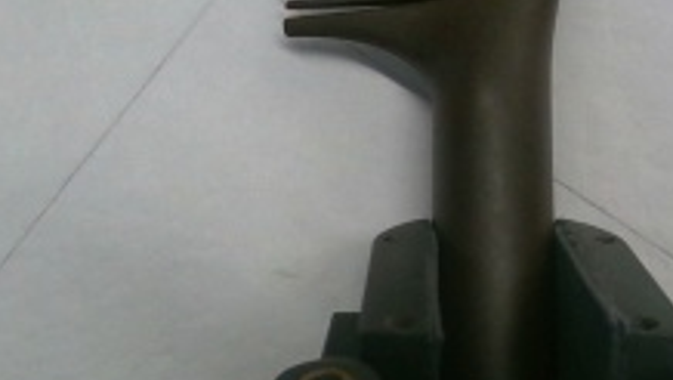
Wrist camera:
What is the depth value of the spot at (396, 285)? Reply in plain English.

7.8 cm or so.

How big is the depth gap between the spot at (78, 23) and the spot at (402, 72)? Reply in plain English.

Looks like 2.0 cm.

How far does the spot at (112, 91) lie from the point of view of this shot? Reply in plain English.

That's 12.9 cm.

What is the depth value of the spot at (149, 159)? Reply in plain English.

The depth is 12.5 cm.

